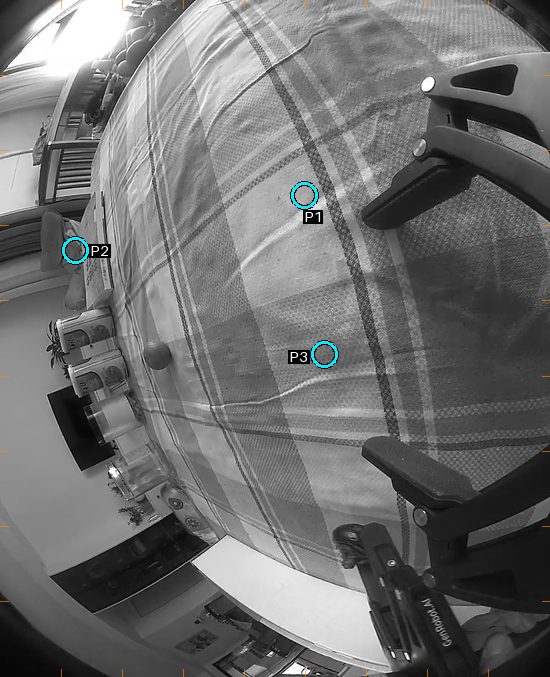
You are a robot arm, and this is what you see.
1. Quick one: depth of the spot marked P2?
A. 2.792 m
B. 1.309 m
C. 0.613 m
B
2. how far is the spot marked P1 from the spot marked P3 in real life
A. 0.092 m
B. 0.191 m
A
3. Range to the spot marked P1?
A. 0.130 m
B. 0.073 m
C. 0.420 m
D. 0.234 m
A
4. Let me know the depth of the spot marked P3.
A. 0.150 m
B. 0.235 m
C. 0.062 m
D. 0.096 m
A
